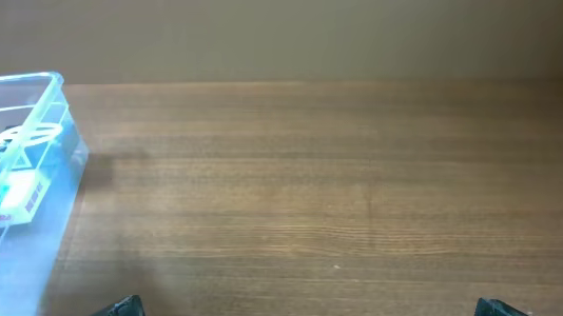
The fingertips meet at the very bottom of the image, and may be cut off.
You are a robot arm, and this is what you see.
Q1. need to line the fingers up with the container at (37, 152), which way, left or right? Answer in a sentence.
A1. To grasp the container at (37, 152), the jaws have to slide left.

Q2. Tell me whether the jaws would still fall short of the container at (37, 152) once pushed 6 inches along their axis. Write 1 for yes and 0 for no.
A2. 1

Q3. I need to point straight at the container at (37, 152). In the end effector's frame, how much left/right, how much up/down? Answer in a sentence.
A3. In the gripper's own frame, pointing the fingers straight at the container at (37, 152) calls for a shift of 11.0 inches to the left and 1.4 inches down.

